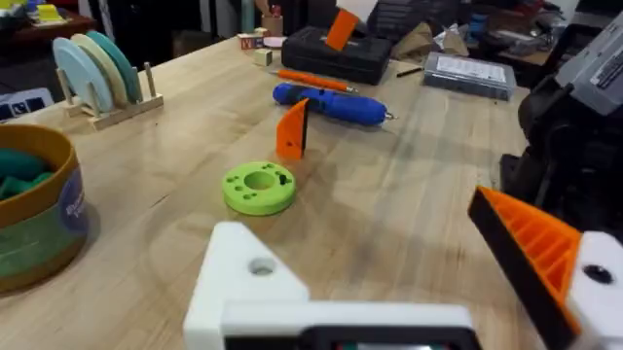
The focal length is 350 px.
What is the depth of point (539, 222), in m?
0.18
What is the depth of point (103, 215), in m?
0.39
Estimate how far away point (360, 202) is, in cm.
44.8
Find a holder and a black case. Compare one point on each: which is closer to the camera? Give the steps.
Holder: at (102, 120), depth ≈ 53.4 cm
Black case: at (355, 63), depth ≈ 76.0 cm
Compare the depths: 53.4 < 76.0
Answer: holder
